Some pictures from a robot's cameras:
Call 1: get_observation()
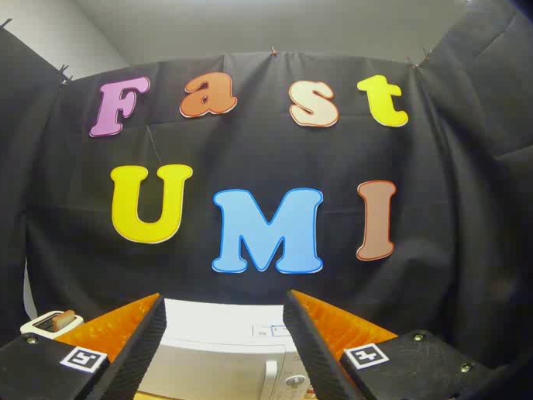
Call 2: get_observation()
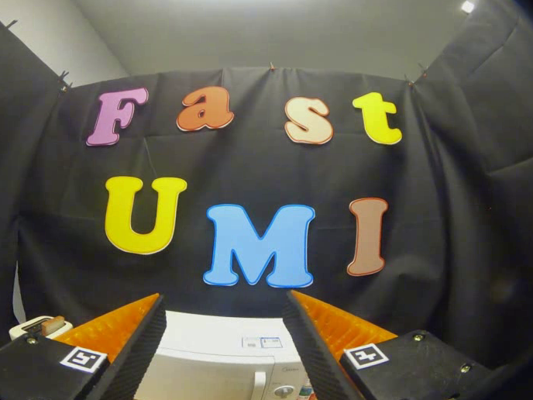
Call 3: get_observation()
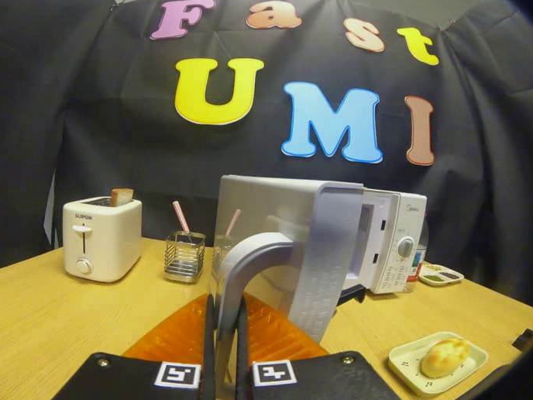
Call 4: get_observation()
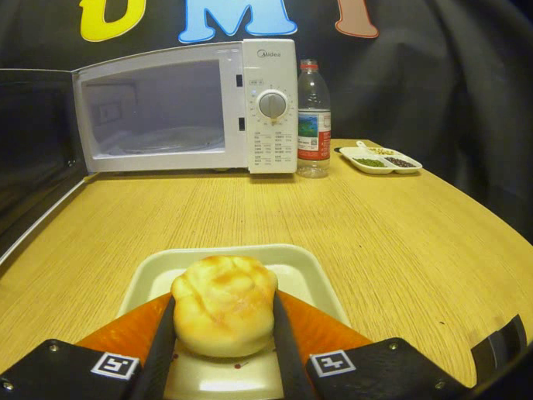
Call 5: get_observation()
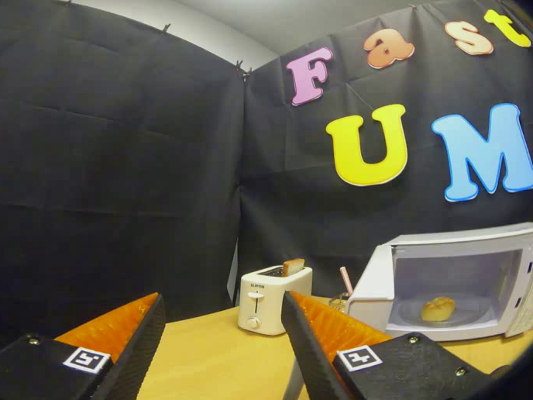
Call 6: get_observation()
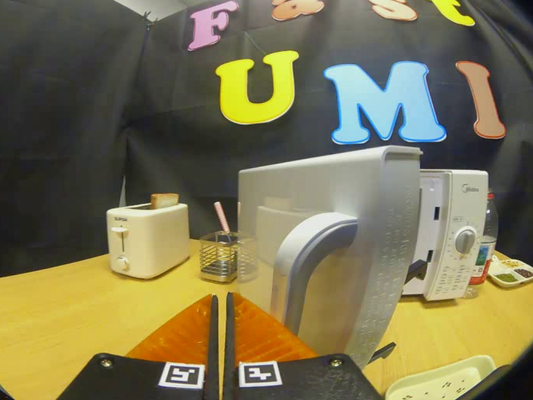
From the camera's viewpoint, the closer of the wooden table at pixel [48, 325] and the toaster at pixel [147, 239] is the wooden table.
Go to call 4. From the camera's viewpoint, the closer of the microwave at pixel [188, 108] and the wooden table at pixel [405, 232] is the wooden table.
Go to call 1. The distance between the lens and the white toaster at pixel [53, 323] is 39.5 cm.
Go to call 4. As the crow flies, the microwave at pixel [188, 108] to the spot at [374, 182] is 34.8 cm.
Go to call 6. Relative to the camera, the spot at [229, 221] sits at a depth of 83.5 cm.
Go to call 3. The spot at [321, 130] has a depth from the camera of 78.5 cm.
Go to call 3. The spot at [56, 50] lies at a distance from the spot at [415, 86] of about 141.1 cm.
